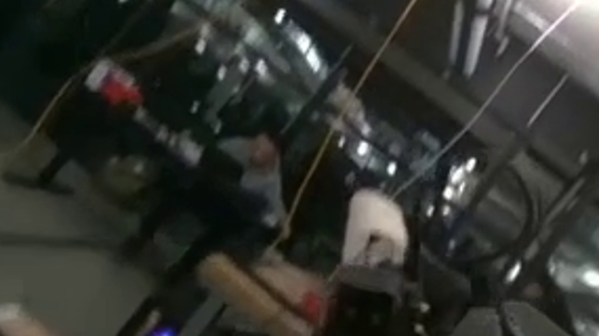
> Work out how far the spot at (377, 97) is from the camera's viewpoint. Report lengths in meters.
~4.623m
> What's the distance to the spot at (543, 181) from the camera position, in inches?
~174.6in
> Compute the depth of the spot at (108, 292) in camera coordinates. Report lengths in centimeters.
~386.9cm
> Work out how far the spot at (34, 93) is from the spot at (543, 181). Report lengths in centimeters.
~347.7cm
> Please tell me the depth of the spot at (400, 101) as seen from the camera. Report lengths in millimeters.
~4597mm
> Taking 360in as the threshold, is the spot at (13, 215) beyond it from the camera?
no
